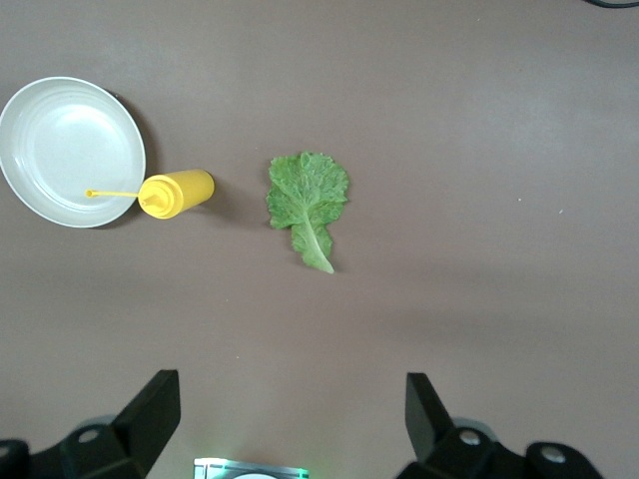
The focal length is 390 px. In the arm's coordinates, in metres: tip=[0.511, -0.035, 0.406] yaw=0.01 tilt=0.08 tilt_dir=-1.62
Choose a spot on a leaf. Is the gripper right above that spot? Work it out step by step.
Leaf: pixel (307, 199)
Going straight down, the gripper lands at: (313, 230)
Gap right in the picture ≈ -0.008 m
Gap up in the picture ≈ 0.044 m
Picture right, in the arm's axes = (cos(yaw), sin(yaw)) = (cos(0.01), sin(0.01)) = (1.000, 0.010)
Picture up, in the arm's axes = (-sin(yaw), cos(yaw)) = (-0.010, 1.000)
Move = gap right · picture right + gap up · picture up = -0.008 · (1.000, 0.010) + 0.044 · (-0.010, 1.000) = (-0.008, 0.044) m
New position = tip + move = (0.511, -0.035) + (-0.008, 0.044) = (0.503, 0.009) m
Length of the move = √((-0.008)² + 0.044²) = 0.045 m
Lined up (within 0.02 m)? 0.045 ≥ 0.02, so no
